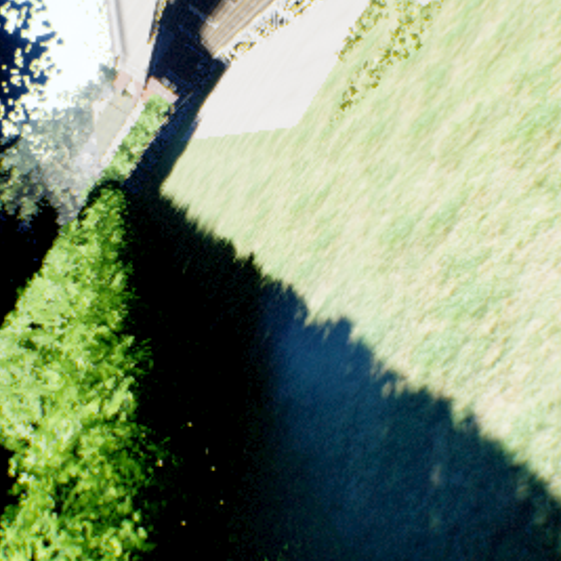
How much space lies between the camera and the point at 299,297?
920 cm

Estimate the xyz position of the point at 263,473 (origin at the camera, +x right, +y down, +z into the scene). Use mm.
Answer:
(-137, 1530, 5479)

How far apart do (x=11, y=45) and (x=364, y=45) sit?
24799mm

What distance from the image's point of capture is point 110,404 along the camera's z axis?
5.31 meters

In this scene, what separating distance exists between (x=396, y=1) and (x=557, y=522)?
1177 cm

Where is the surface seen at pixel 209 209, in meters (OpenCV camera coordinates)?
(-2.01, -2.05, 18.75)

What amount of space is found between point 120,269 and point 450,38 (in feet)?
21.1

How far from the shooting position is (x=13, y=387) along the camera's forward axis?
2101 cm

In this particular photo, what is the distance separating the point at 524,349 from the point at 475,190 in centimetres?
226

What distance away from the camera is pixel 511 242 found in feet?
18.6

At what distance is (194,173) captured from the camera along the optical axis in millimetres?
25622

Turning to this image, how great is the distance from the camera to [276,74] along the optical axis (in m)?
21.4

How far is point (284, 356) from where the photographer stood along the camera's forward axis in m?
8.55

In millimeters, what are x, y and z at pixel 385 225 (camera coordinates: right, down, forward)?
(1252, -672, 8025)

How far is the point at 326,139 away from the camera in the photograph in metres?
12.2

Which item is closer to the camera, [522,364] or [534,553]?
[534,553]

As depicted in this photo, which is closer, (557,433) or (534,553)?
(534,553)

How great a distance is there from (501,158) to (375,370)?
7.88ft

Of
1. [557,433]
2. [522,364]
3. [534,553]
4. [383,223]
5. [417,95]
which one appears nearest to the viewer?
[534,553]

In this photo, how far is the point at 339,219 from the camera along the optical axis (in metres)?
9.48

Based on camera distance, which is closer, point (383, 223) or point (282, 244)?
point (383, 223)

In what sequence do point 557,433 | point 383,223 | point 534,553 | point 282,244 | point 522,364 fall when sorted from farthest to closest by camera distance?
point 282,244
point 383,223
point 522,364
point 557,433
point 534,553

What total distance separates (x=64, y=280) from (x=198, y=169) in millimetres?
7655
